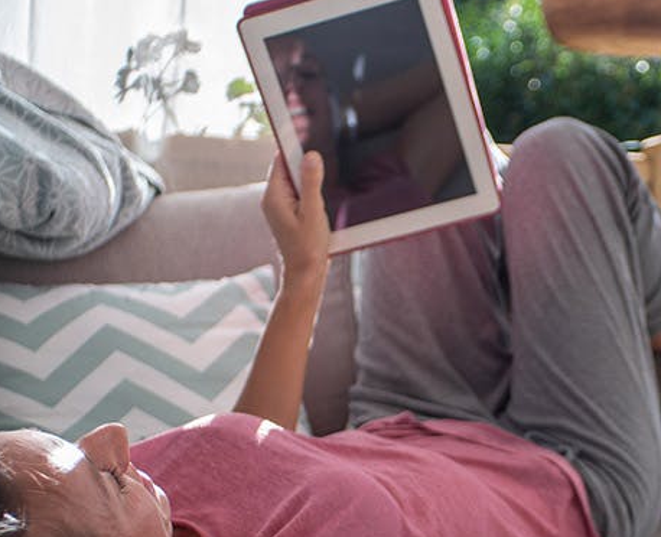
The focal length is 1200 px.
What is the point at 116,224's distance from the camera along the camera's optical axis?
192cm

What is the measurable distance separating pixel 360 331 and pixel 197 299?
283mm

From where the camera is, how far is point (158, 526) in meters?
1.05

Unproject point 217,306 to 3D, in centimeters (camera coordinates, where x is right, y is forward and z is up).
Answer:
(-17, 179, -6)

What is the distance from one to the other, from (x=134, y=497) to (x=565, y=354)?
2.73ft

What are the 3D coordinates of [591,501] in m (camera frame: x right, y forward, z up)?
(0.36, 1.62, -0.32)

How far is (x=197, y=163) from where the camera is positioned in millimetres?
2374

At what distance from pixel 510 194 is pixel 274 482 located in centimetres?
71

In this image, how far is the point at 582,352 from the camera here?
5.54ft

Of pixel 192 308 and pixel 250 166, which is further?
pixel 250 166

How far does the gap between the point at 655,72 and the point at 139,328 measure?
4446mm

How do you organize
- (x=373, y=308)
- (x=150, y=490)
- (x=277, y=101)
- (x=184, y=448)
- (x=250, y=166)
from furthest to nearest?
(x=250, y=166)
(x=373, y=308)
(x=277, y=101)
(x=184, y=448)
(x=150, y=490)

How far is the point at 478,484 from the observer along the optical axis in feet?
4.86

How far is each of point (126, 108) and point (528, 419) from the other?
41.7 inches

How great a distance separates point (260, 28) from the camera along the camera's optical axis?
60.6 inches

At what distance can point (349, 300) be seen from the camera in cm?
197

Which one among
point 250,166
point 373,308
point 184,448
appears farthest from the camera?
point 250,166

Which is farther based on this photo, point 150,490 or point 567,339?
point 567,339

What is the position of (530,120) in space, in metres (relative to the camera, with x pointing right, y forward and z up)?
(1.00, 6.04, 0.73)

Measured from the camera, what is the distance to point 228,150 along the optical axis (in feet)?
7.78

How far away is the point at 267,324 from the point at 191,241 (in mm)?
374

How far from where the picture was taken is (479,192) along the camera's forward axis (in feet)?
5.24

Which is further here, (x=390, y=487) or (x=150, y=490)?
(x=390, y=487)
